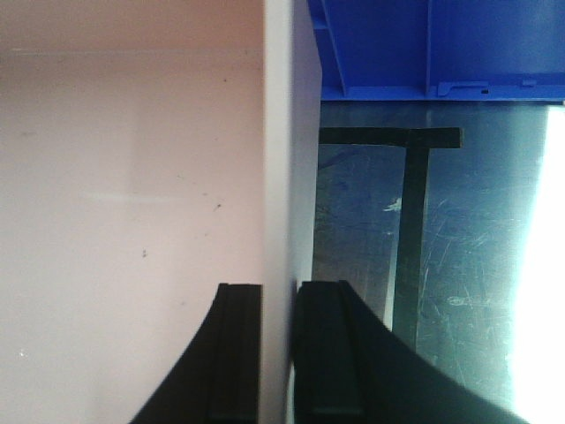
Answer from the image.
**Question:** what is distance of the thin wall at (281, 132) to the camera
No need to be exact. Use a full sentence.
**Answer:** The depth of the thin wall at (281, 132) is 9cm.

**Question:** What's the camera's distance to pixel (375, 42)? No need to be exact. Use a full sentence.
**Answer:** Pixel (375, 42) appears at a camera distance of 33cm.

**Question:** is pixel (133, 356) behind pixel (549, 287) depth-wise
(yes/no)
**Answer:** No

**Question:** Which is closest to the camera between pixel (64, 198) and pixel (531, 357)? Use a full sentence.
**Answer:** Of pixel (531, 357) and pixel (64, 198), the one nearer the lens is pixel (64, 198).

**Question:** From the camera, how far is pixel (397, 167)? No need to be exact. Use a full sentence.
**Answer:** In camera coordinates, pixel (397, 167) has a depth of 35cm.

